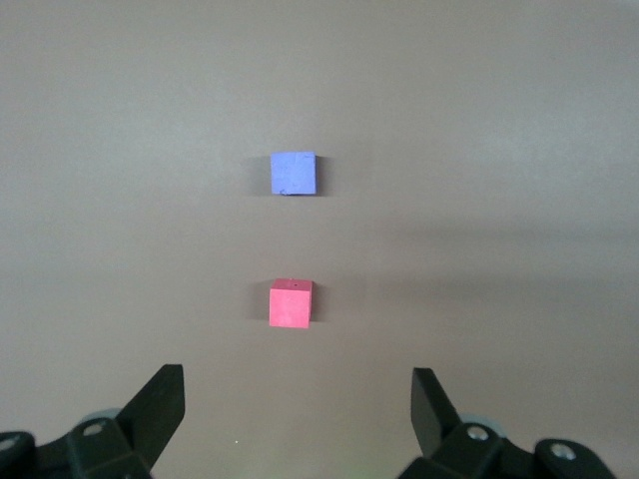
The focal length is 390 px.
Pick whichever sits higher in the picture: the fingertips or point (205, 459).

the fingertips

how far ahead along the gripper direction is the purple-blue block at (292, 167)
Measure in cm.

39.5

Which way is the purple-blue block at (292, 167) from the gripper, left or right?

left

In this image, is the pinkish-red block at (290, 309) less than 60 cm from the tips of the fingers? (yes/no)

yes

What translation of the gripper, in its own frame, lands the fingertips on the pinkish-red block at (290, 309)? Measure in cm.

left by 3.9; down by 7.3; forward by 41.1

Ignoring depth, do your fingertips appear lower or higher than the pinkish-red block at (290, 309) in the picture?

lower

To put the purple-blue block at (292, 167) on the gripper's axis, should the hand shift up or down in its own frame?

up

